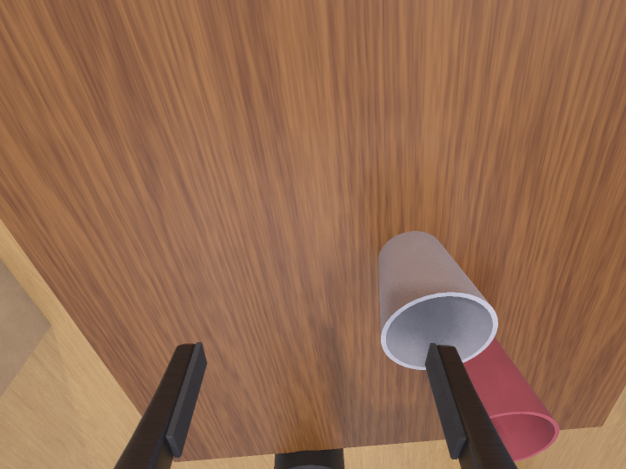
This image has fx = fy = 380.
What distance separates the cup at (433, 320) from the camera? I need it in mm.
272 millimeters.
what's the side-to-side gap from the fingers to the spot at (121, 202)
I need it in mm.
133 millimeters left.
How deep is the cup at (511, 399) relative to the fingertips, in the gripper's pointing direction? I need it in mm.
75 millimeters.
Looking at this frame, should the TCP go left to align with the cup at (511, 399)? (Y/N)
N.
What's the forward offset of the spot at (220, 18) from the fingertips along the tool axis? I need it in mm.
148 millimeters.
